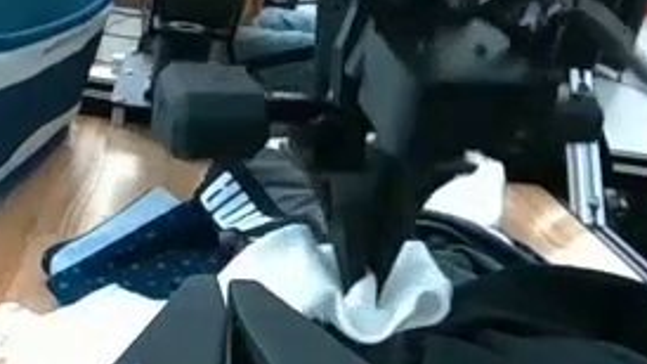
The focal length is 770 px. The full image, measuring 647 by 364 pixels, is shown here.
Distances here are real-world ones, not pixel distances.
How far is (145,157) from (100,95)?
13.3 centimetres

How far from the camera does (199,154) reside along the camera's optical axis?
1.026ft

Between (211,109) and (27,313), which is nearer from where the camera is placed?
(211,109)

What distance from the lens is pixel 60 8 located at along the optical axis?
0.681 meters

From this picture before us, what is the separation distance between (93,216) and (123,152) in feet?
0.456

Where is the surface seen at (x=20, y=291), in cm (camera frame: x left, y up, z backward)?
(18.1, -6.6, -43.2)

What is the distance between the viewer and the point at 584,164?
2.580ft

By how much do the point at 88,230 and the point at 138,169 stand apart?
127 millimetres

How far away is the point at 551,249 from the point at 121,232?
0.369 meters

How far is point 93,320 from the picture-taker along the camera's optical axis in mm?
405

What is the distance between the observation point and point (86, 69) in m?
0.630

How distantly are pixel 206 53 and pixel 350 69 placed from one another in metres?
0.453

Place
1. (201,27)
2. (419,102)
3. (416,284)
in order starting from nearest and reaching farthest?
(419,102)
(416,284)
(201,27)

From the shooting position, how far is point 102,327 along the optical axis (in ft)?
1.314

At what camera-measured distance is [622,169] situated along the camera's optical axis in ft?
2.818

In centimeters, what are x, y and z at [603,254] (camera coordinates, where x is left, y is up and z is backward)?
(-22.3, -6.0, -69.1)

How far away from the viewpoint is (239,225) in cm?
44.8

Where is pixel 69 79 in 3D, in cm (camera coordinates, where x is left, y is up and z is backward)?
(20.4, 8.4, -59.3)

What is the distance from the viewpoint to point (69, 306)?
1.375 ft

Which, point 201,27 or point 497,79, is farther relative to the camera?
point 201,27

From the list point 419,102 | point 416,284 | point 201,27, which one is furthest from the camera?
point 201,27

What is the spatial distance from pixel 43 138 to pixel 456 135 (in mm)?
402

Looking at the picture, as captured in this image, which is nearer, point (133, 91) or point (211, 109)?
point (211, 109)
